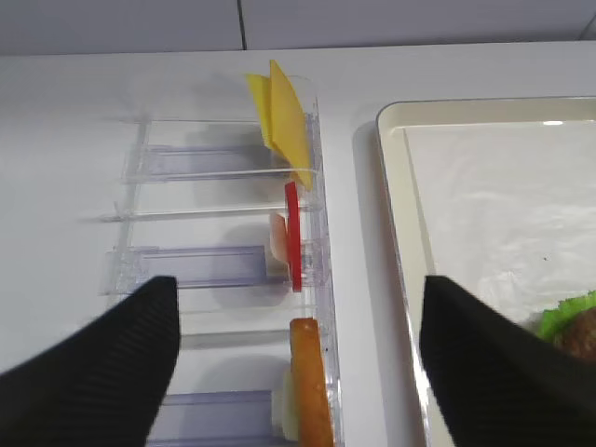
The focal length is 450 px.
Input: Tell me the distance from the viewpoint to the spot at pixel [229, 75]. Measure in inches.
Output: Roughly 19.8 inches from the viewpoint.
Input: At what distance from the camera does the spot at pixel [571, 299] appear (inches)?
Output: 13.6 inches or so.
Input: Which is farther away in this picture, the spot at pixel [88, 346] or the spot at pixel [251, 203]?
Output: The spot at pixel [251, 203] lies farther out.
